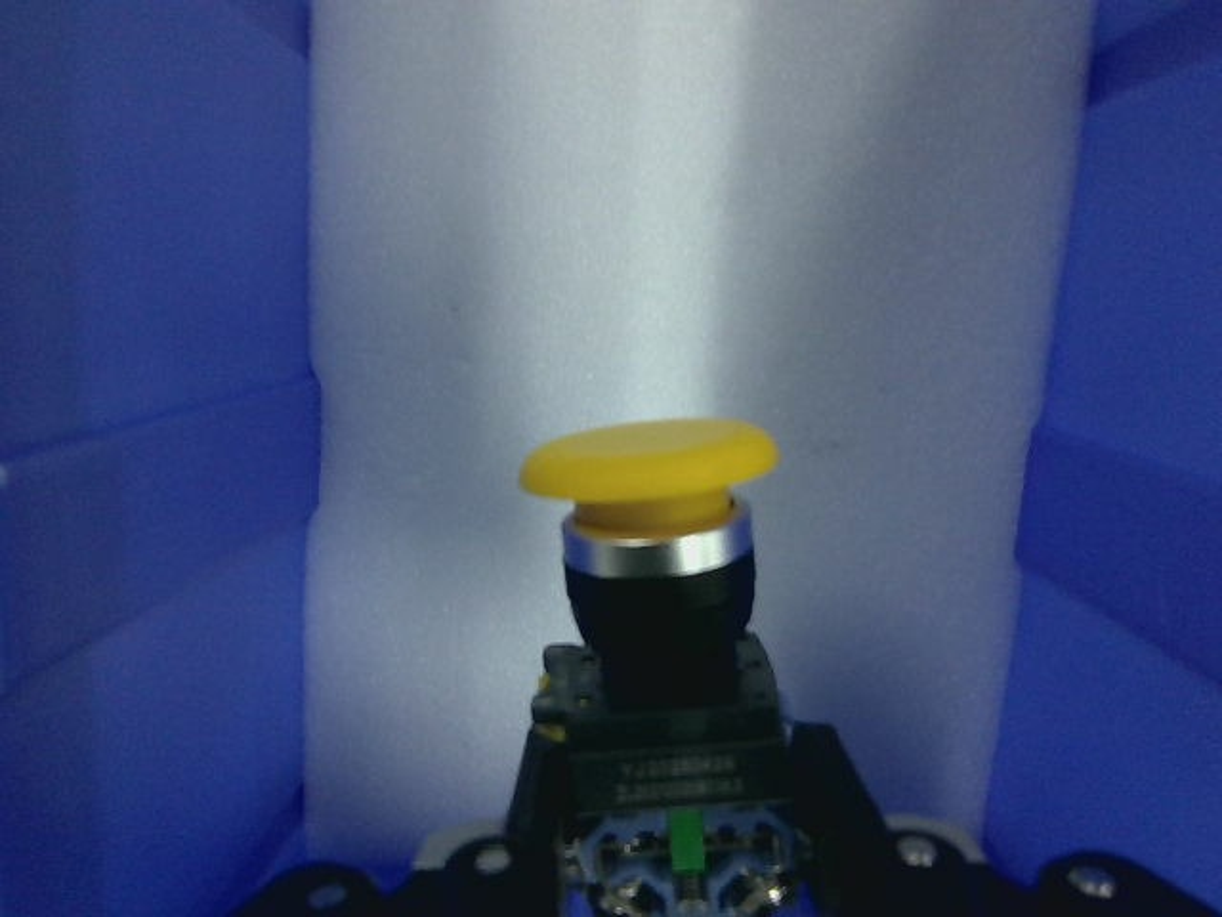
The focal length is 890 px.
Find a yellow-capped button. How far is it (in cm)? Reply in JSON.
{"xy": [655, 476], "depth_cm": 13.4}
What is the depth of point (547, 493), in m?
0.14
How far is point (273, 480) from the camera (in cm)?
19.0
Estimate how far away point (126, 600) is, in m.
0.14
